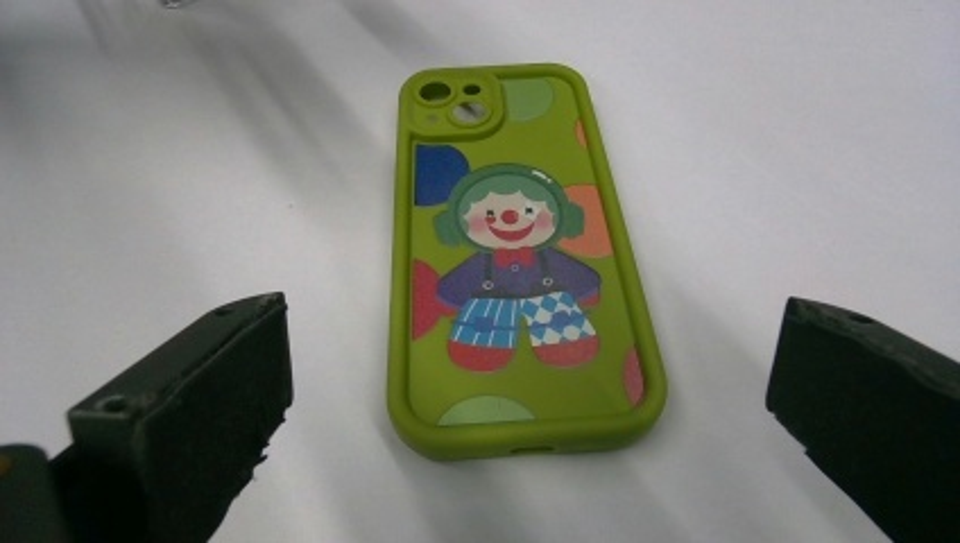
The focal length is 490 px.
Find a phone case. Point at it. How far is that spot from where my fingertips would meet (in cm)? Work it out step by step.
Where the fingertips would meet: at (518, 309), depth ≈ 11.2 cm
Phone case: at (524, 372), depth ≈ 13.5 cm
Forward = object depth - fingertip depth = 13.5 - 11.2 = 2.3 cm
Right of the fingertips ≈ 0.3 cm
Down from the fingertips ≈ 1.9 cm
Total distance = √(forward² + right² + down²) = √(2.3² + 0.3² + 1.9²) = 3.0 cm
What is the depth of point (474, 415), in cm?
12.9
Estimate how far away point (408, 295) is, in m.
0.149
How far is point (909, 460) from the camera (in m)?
0.066
